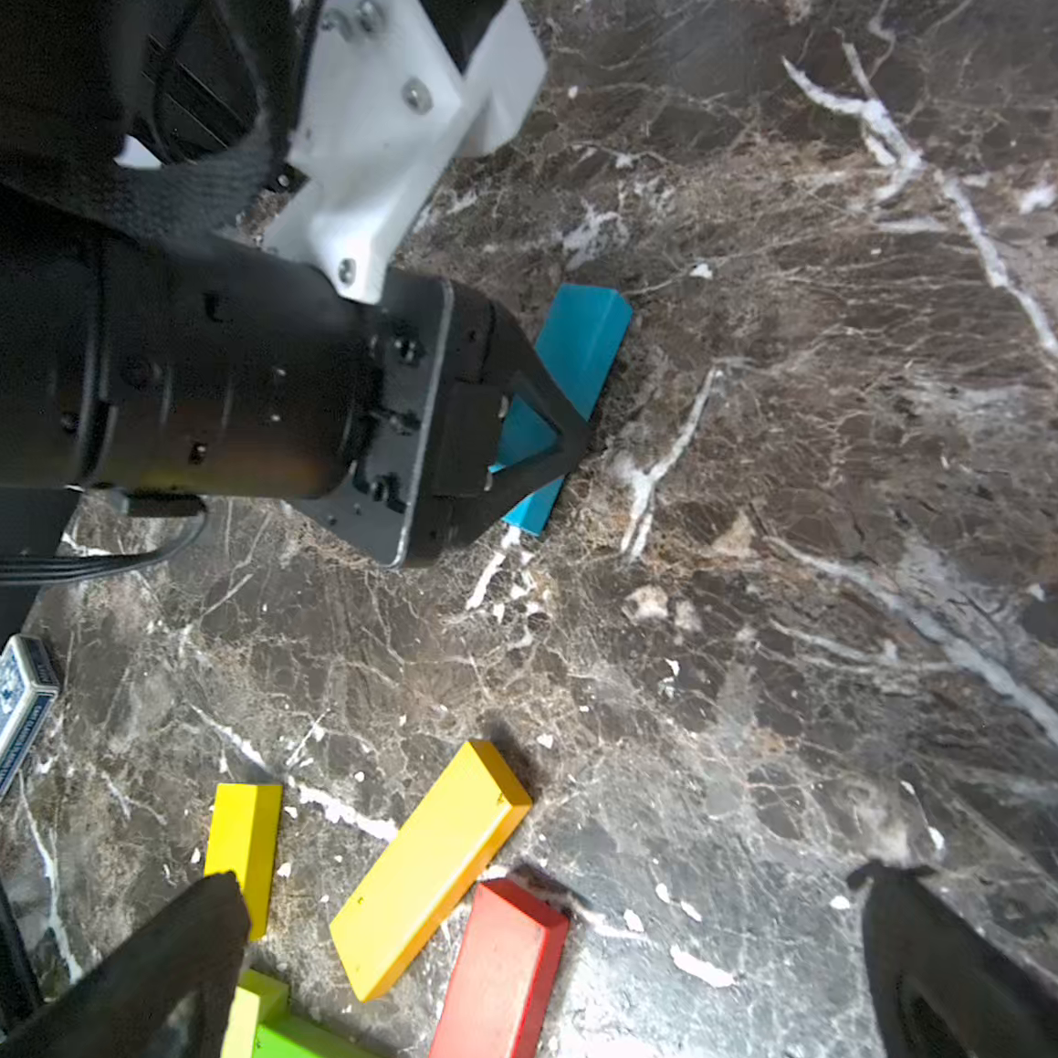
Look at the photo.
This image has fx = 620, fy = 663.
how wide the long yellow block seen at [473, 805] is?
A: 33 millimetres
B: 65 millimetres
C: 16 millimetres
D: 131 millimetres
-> A
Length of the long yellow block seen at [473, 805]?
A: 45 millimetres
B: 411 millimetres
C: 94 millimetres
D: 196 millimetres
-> C
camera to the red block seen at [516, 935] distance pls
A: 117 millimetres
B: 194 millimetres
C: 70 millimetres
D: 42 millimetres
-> B
